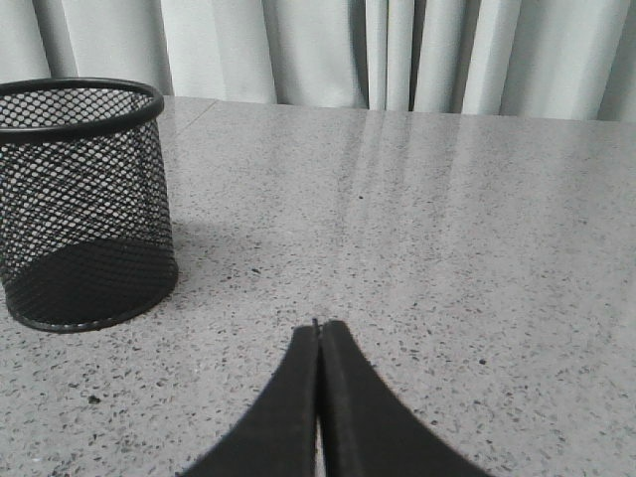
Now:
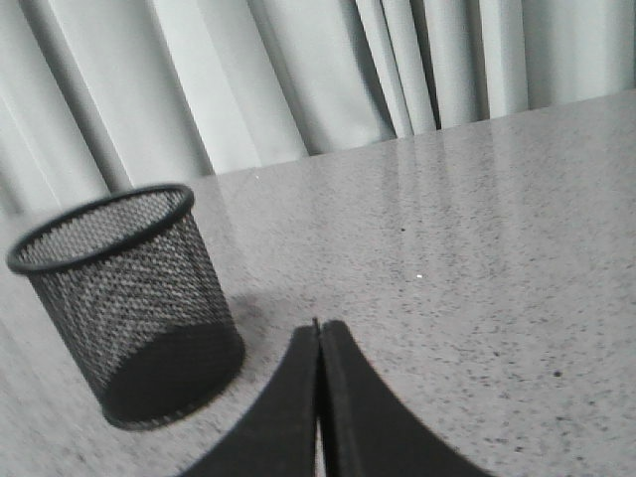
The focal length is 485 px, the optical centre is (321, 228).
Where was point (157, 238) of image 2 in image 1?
[112, 134]
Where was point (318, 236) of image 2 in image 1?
[274, 183]
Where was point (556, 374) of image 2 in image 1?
[482, 362]
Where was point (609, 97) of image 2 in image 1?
[574, 124]
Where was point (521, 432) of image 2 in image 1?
[439, 408]
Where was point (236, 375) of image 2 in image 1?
[164, 299]
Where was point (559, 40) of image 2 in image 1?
[544, 56]
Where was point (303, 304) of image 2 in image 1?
[248, 245]
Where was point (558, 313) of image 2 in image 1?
[493, 307]
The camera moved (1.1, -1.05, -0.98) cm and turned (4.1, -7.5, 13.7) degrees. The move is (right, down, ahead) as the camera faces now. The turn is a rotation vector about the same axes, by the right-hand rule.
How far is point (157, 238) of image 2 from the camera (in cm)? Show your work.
In image 1: (112, 134)
Lens distortion: small
With the camera's turn undone = (112, 134) rotated by (-4.1, 7.5, -13.7) degrees = (173, 215)
Shift in y = 215 - 238 = -23 px
Pixels from centre = 215 - 228 = -13 px
Depth = (focal length * move down - pixels from centre * move ahead) / shift = (485 * (-1.05) - (-13) * (-0.98)) / (-23) = (-509.25 - 12.74) / (-23) = -521.99 / (-23) = 22.7 cm
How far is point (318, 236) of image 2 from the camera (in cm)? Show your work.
In image 1: (274, 183)
Lens distortion: small
With the camera's turn undone = (274, 183) rotated by (-4.1, 7.5, -13.7) degrees = (332, 222)
Shift in x = 332 - 318 = 14 px
Pixels from centre = 332 - 321 = 11 px
Depth = (focal length * move right - pixels from centre * move ahead) / shift = (485 * 1.1 - 11 * (-0.98)) / 14 = (533.5 - (-10.78)) / 14 = 544.28 / 14 = 38.9 cm
